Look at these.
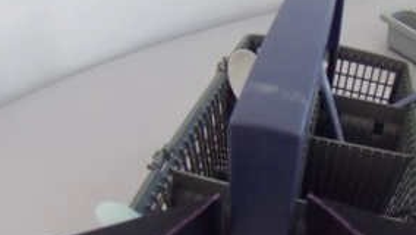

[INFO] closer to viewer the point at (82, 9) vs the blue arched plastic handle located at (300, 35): blue arched plastic handle located at (300, 35)
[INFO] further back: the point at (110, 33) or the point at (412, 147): point at (110, 33)
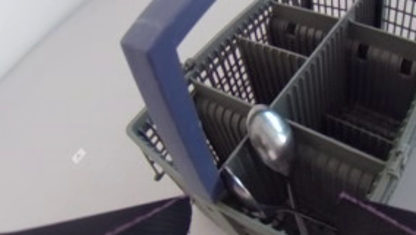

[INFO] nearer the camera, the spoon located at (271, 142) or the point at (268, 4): spoon located at (271, 142)
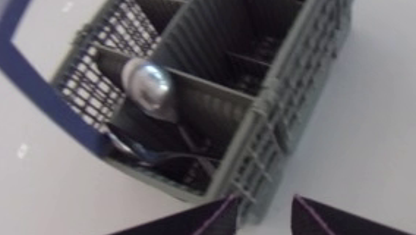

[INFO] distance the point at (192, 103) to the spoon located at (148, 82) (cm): 3.3
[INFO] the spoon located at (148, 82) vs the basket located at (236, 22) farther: basket
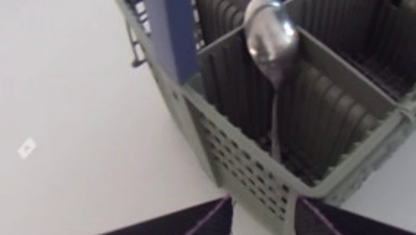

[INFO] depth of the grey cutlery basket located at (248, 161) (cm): 13.8
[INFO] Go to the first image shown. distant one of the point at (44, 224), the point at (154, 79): point at (154, 79)
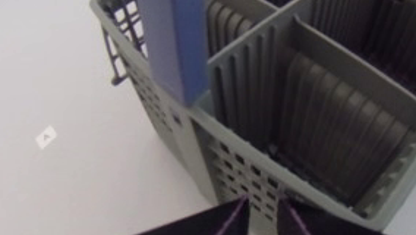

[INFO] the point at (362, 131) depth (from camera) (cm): 14.4
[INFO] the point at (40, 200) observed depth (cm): 22.2
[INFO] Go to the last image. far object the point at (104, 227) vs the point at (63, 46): point at (63, 46)
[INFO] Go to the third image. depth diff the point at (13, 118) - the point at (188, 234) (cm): 34.2
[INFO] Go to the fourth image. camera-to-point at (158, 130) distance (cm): 26.3
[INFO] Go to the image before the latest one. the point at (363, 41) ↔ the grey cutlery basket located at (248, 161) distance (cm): 17.3
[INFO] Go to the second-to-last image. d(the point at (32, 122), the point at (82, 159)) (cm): 7.8
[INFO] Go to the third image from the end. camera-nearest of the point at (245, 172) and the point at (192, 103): point at (245, 172)
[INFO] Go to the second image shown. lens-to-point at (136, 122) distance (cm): 21.7
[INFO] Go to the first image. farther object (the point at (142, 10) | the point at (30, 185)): point at (142, 10)
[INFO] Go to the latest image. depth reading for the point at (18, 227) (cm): 21.3
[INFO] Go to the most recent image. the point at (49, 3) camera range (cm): 35.9
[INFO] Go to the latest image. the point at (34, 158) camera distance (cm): 24.3
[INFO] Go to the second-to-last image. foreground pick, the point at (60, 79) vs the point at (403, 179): point at (403, 179)
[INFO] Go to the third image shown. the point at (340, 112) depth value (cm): 26.0
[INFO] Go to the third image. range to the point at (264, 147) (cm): 19.8
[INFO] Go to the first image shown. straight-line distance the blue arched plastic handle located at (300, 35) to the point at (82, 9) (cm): 46.4
